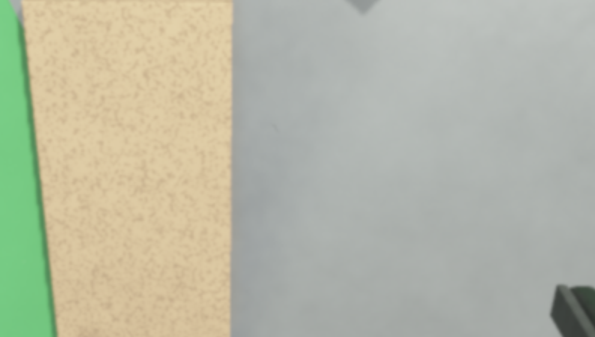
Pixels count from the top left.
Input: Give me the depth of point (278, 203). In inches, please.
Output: Point (278, 203) sits about 19.5 inches away.
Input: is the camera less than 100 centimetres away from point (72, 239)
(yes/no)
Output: yes
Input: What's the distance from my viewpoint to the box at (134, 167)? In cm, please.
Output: I'd say 45.4 centimetres.
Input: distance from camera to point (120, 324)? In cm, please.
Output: It's 50.1 centimetres away.
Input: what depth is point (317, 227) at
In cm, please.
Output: About 50.6 centimetres.
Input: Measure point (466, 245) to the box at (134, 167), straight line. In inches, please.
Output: I get 8.4 inches.
